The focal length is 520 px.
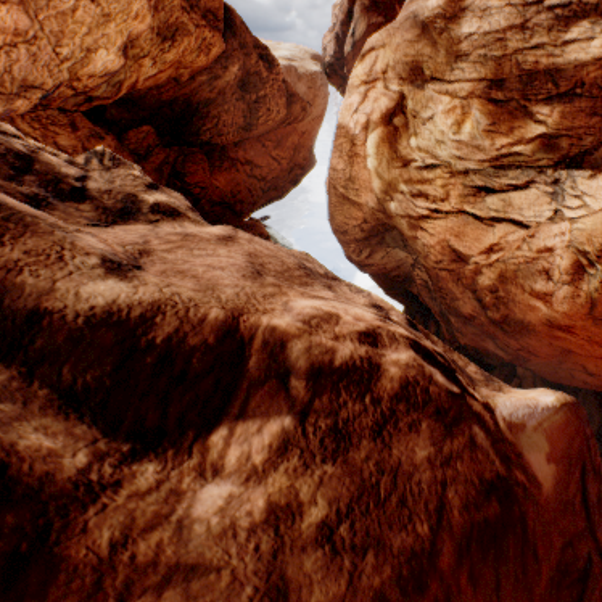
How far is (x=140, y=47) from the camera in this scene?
2885cm

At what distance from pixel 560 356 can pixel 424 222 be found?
8.73 m

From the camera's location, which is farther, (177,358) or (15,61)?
(15,61)

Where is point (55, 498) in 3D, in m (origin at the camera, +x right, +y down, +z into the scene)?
(-1.79, 1.42, 4.37)

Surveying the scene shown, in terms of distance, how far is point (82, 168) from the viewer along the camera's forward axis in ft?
39.3

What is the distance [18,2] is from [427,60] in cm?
1915

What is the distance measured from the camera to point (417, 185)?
942 inches

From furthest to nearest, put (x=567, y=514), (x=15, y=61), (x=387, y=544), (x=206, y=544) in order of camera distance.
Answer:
(x=15, y=61) > (x=567, y=514) > (x=387, y=544) > (x=206, y=544)

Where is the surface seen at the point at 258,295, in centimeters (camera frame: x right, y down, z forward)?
(-48, -11, 633)

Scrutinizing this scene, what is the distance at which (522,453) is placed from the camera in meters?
6.23

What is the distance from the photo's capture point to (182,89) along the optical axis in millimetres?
34932

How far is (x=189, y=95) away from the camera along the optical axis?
3562cm

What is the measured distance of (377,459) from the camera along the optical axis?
17.4ft

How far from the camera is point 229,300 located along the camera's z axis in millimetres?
6093

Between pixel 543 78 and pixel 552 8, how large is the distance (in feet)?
10.8

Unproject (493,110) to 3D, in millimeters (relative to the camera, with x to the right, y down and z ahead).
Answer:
(8888, -8796, 21888)

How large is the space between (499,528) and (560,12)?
22.9m

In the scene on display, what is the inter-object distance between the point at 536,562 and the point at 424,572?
170 cm

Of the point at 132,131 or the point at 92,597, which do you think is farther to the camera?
the point at 132,131

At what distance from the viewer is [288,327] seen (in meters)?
5.78

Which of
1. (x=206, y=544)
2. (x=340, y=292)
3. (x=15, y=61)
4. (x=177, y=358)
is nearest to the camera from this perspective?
(x=206, y=544)

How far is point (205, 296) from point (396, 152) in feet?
68.5
